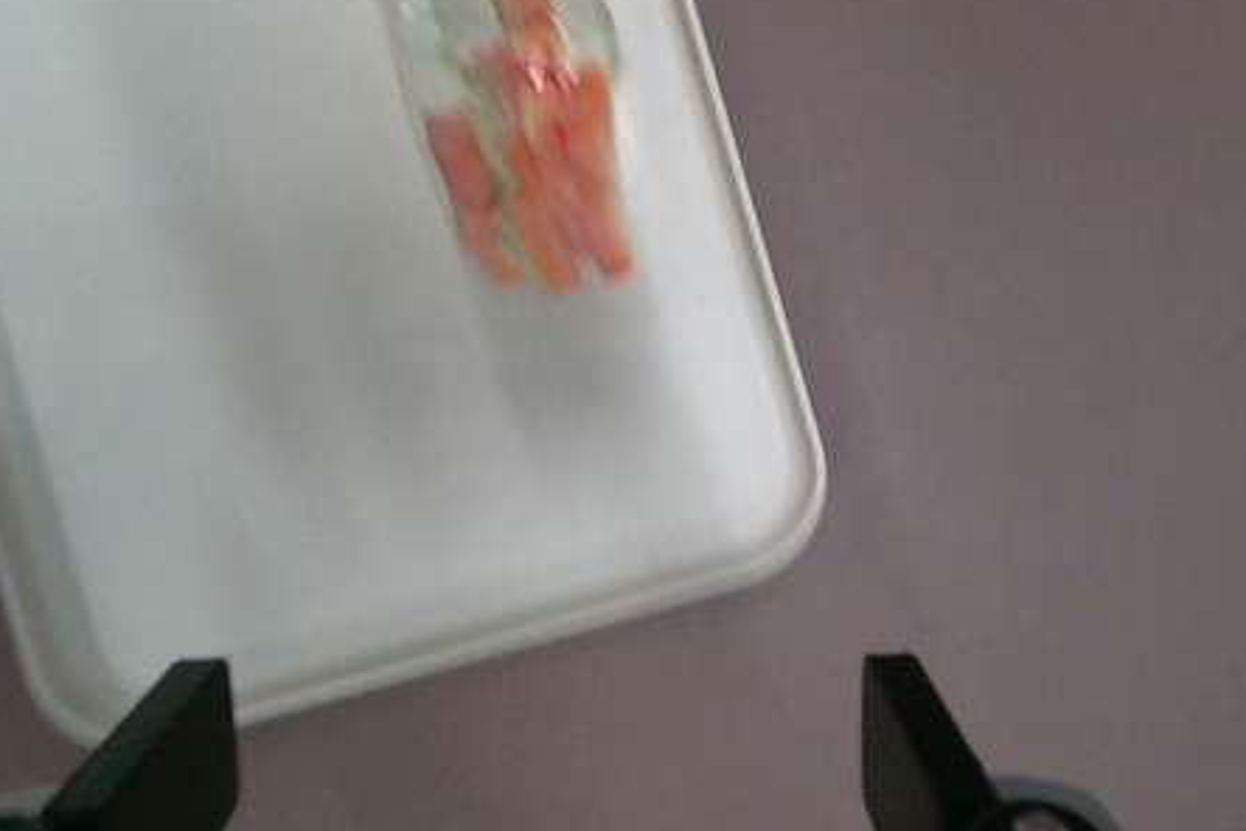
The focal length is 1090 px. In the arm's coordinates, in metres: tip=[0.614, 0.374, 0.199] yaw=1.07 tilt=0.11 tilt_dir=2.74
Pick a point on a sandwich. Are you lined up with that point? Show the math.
Sandwich: pixel (517, 99)
Where the gripper would land: (608, 449)
Offset right in the image ≈ -0.024 m
Offset up in the image ≈ 0.111 m
Image right, in the arm's axes = (cos(yaw), sin(yaw)) = (cos(1.07), sin(1.07)) = (0.480, 0.877)
Image up, in the arm's axes = (-sin(yaw), cos(yaw)) = (-0.877, 0.480)
Move = offset right × image right + offset up × image up = -0.024 × (0.480, 0.877) + 0.111 × (-0.877, 0.480) = (-0.109, 0.032) m
Target = tip + move = (0.614, 0.374) + (-0.109, 0.032) = (0.505, 0.406) m
Distance to move = √((-0.109)² + 0.032²) = 0.114 m
Lined up (within 0.02 m)? 0.114 ≥ 0.02, so no
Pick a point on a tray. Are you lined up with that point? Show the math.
Tray: pixel (141, 183)
Where the gripper would land: (608, 449)
Offset right in the image ≈ -0.152 m
Offset up in the image ≈ 0.090 m
Image right, in the arm's axes = (cos(yaw), sin(yaw)) = (cos(1.07), sin(1.07)) = (0.480, 0.877)
Image up, in the arm's axes = (-sin(yaw), cos(yaw)) = (-0.877, 0.480)
Move = offset right × image right + offset up × image up = -0.152 × (0.480, 0.877) + 0.090 × (-0.877, 0.480) = (-0.152, -0.090) m
Target = tip + move = (0.614, 0.374) + (-0.152, -0.090) = (0.462, 0.284) m
Distance to move = √((-0.152)² + (-0.090)²) = 0.177 m
Lined up (within 0.02 m)? 0.177 ≥ 0.02, so no
